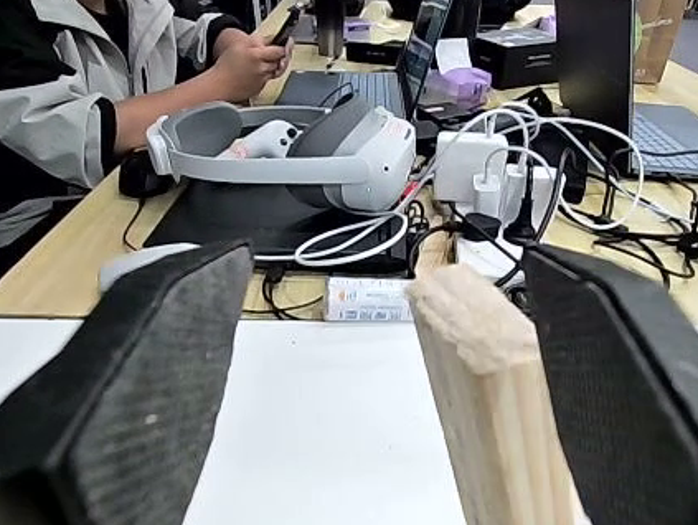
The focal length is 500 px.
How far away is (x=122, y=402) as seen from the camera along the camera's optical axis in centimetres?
6.1

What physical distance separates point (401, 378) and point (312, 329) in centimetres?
9.0

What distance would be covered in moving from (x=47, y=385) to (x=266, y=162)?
0.452m

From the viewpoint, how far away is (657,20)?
1031 millimetres

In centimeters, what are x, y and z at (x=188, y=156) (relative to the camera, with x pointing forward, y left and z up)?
(51.8, 16.1, 10.9)

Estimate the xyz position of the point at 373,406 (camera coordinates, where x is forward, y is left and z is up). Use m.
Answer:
(0.366, -0.018, -0.104)

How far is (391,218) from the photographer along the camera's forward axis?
20.49 inches

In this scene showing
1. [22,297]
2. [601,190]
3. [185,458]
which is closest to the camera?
[185,458]

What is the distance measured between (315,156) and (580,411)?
17.38 inches

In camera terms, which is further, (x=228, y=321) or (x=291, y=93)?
(x=291, y=93)

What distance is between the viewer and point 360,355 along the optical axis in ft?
1.328

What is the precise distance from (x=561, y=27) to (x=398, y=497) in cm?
85.3

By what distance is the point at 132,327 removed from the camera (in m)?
0.066

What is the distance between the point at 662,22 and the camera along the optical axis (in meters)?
1.030

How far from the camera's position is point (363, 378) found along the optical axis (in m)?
0.386

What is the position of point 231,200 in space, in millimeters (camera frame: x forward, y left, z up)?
(578, 132, 71)

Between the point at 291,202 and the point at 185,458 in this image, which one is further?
the point at 291,202

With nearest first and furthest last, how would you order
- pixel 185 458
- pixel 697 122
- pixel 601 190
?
pixel 185 458 < pixel 601 190 < pixel 697 122

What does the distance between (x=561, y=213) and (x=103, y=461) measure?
24.54 inches

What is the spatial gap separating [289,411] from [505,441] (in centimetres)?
28.6

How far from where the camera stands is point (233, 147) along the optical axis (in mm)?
610

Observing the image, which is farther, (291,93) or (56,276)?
(291,93)

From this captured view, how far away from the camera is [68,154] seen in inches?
27.63
